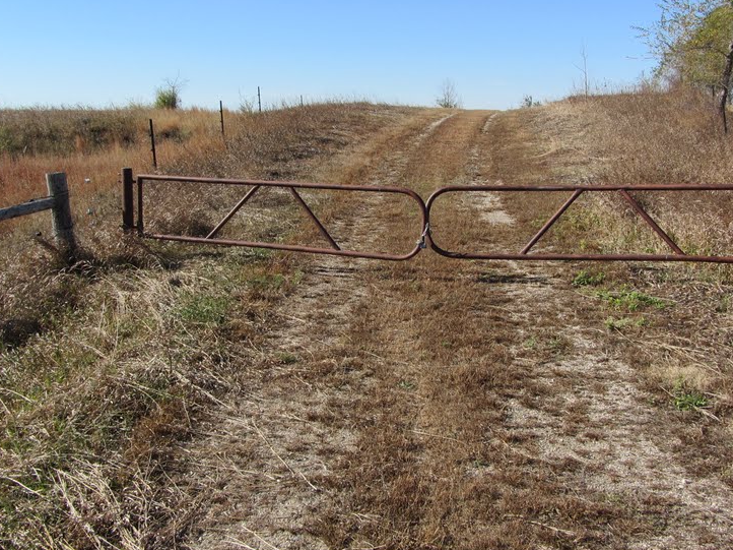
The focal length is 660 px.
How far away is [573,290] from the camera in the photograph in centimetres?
652

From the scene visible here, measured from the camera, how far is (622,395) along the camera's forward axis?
174 inches

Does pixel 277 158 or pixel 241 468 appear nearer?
pixel 241 468

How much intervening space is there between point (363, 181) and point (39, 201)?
6.45 metres

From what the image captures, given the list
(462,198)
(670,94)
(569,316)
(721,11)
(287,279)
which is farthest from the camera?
(670,94)

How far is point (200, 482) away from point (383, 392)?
1408 millimetres

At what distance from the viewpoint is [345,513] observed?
10.8 ft

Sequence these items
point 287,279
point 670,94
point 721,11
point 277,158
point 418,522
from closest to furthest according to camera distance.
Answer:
point 418,522, point 287,279, point 277,158, point 721,11, point 670,94

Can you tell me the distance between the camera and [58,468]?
3569 mm

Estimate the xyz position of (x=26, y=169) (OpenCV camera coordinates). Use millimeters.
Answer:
(-7267, -2264, 13976)

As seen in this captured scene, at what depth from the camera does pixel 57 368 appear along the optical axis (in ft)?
15.6

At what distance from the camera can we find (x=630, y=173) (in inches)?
394

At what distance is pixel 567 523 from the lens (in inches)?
125

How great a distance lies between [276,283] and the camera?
675cm

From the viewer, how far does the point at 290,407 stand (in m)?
4.36

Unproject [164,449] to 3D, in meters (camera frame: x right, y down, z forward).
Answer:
(-1.17, 1.01, 3.83)

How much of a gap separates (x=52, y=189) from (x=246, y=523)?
5.08 meters

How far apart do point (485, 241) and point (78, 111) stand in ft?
61.8

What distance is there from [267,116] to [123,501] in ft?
57.6

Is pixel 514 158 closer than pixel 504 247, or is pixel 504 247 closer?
pixel 504 247

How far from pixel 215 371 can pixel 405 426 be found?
1556 millimetres

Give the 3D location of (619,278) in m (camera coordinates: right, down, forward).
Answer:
(2.57, 0.03, 6.69)

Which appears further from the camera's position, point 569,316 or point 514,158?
point 514,158
